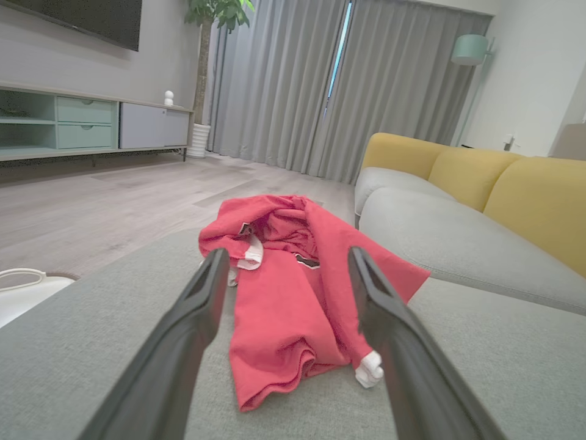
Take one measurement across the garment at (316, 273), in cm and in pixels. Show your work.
Real size ~ 17.8 cm
Endpoints: (302, 196), (335, 368)
Size in the image = sqrt((335 - 302)**2 + (368 - 196)**2) = 175 px
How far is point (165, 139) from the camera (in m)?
2.499
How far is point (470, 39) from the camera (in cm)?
258.7
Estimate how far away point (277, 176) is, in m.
3.183
